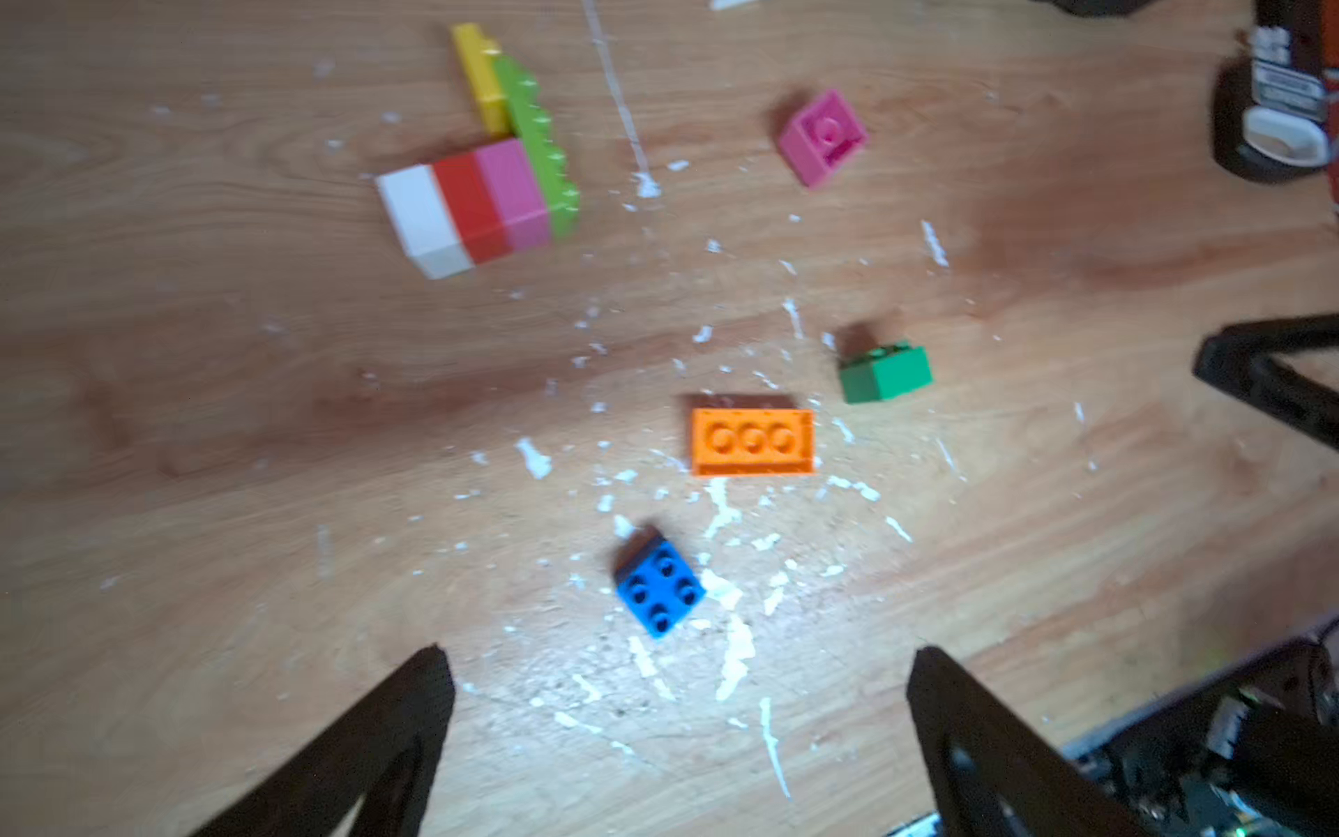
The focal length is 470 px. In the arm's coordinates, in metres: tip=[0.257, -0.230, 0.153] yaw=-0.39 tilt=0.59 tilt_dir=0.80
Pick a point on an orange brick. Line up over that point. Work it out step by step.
Orange brick: pixel (752, 441)
Spot straight below the gripper: (607, 538)
Offset right in the picture ≈ 0.071 m
Offset up in the picture ≈ 0.045 m
Picture right, in the arm's axes = (cos(yaw), sin(yaw)) = (cos(-0.39), sin(-0.39)) = (0.925, -0.380)
Picture up, in the arm's axes = (-sin(yaw), cos(yaw)) = (0.380, 0.925)
Move = offset right * picture right + offset up * picture up = 0.071 * (0.925, -0.380) + 0.045 * (0.380, 0.925) = (0.083, 0.015) m
Goal = tip + move = (0.257, -0.230) + (0.083, 0.015) = (0.340, -0.215) m
Length of the move = sqrt(0.083^2 + 0.015^2) = 0.084 m
Lined up before moving (within 0.02 m)? 0.084 >= 0.02, so no
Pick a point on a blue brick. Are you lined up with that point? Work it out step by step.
Blue brick: pixel (659, 589)
Spot straight below the gripper: (607, 538)
Offset right in the picture ≈ 0.022 m
Offset up in the picture ≈ -0.018 m
Picture right, in the arm's axes = (cos(yaw), sin(yaw)) = (cos(-0.39), sin(-0.39)) = (0.925, -0.380)
Picture up, in the arm's axes = (-sin(yaw), cos(yaw)) = (0.380, 0.925)
Move = offset right * picture right + offset up * picture up = 0.022 * (0.925, -0.380) + (-0.018) * (0.380, 0.925) = (0.014, -0.025) m
Goal = tip + move = (0.257, -0.230) + (0.014, -0.025) = (0.271, -0.255) m
Length of the move = sqrt(0.014^2 + (-0.025)^2) = 0.029 m
Lined up (within 0.02 m)? 0.029 >= 0.02, so no
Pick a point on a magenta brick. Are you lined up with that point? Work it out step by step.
Magenta brick: pixel (821, 138)
Spot straight below the gripper: (607, 538)
Offset right in the picture ≈ 0.105 m
Offset up in the picture ≈ 0.190 m
Picture right, in the arm's axes = (cos(yaw), sin(yaw)) = (cos(-0.39), sin(-0.39)) = (0.925, -0.380)
Picture up, in the arm's axes = (-sin(yaw), cos(yaw)) = (0.380, 0.925)
Move = offset right * picture right + offset up * picture up = 0.105 * (0.925, -0.380) + 0.190 * (0.380, 0.925) = (0.169, 0.136) m
Goal = tip + move = (0.257, -0.230) + (0.169, 0.136) = (0.426, -0.094) m
Length of the move = sqrt(0.169^2 + 0.136^2) = 0.217 m
Lined up (within 0.02 m)? 0.217 >= 0.02, so no
